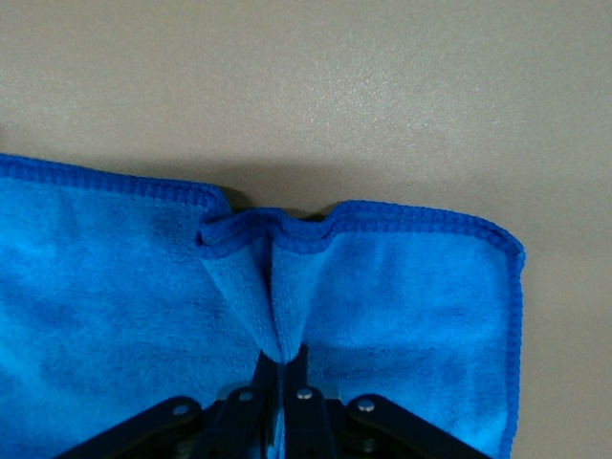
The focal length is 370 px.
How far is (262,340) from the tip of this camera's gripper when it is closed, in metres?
0.03

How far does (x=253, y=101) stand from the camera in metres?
0.14

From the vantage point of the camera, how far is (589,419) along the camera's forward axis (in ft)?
0.53

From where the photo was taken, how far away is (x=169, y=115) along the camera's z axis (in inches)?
5.40

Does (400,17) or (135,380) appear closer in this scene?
(400,17)

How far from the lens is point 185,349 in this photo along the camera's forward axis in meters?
0.15

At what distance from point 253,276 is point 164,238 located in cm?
3.9

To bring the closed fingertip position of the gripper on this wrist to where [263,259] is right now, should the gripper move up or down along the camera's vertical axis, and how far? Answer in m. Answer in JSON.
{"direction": "up", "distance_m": 0.049}

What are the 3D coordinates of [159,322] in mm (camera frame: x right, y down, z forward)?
(-60, 37, 148)

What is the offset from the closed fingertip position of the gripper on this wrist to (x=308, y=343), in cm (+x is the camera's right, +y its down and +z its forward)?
(1.1, -1.4, -1.5)

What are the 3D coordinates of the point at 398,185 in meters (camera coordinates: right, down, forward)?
(0.034, -0.018, 0.142)

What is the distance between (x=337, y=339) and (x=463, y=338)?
0.05 meters

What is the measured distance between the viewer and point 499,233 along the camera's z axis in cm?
14.3

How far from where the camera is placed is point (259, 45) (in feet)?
0.43

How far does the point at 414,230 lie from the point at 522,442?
0.11 meters

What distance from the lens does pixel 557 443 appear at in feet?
0.54

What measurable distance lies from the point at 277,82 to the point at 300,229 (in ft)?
0.18

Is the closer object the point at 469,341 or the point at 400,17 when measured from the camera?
the point at 400,17

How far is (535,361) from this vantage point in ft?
0.51

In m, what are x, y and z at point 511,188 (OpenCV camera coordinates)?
(0.078, -0.016, 0.142)

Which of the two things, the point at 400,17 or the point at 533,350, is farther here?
the point at 533,350

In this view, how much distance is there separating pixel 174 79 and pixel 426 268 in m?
0.12

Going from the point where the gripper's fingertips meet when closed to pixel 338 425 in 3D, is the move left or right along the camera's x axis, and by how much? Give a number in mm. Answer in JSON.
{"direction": "right", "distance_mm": 20}

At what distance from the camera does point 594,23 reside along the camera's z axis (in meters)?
0.13

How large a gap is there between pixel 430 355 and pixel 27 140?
179mm
